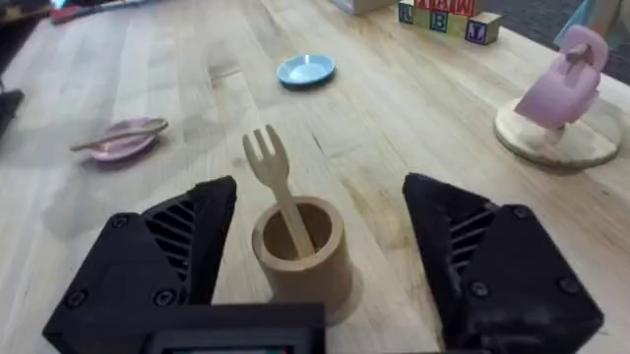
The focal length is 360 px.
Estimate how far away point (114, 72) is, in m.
0.586
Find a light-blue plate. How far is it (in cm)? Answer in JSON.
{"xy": [306, 69], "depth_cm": 48.6}
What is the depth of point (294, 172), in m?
0.343
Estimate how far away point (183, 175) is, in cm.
36.7
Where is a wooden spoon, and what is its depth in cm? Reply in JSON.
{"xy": [121, 136], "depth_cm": 41.2}
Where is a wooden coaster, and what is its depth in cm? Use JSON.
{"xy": [553, 144], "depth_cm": 30.6}
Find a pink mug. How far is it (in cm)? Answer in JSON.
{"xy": [561, 87], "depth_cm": 25.3}
